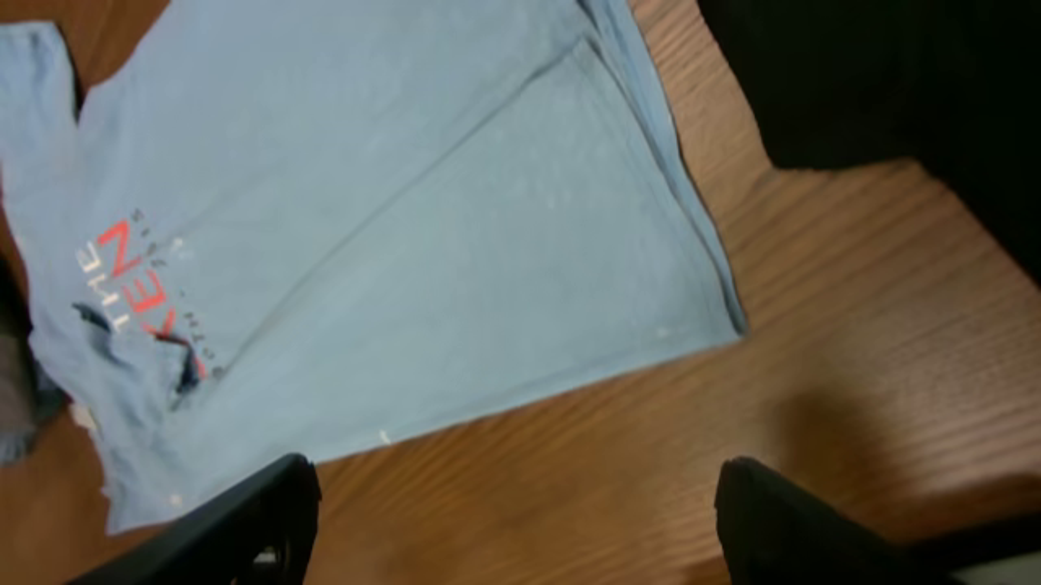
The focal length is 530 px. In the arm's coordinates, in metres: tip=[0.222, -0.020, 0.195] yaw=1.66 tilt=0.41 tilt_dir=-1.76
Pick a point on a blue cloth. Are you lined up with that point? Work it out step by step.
Blue cloth: pixel (363, 229)
Where the gripper would land: (670, 242)
Error right in the picture ≈ -0.202 m
Error up in the picture ≈ -0.011 m, ignoring height (the point only appears above the landing spot because of the viewpoint)
Picture right, in the arm's axes = (cos(yaw), sin(yaw)) = (cos(1.66), sin(1.66)) = (-0.089, 0.996)
Picture up, in the arm's axes = (-sin(yaw), cos(yaw)) = (-0.996, -0.089)
Move = error right × picture right + error up × picture up = -0.202 × (-0.089, 0.996) + (-0.011) × (-0.996, -0.089) = (0.029, -0.200) m
Target = tip + move = (0.222, -0.020) + (0.029, -0.200) = (0.251, -0.220) m
Length of the move = √(0.029² + (-0.200)²) = 0.202 m
Lined up (within 0.02 m)? 0.202 ≥ 0.02, so no
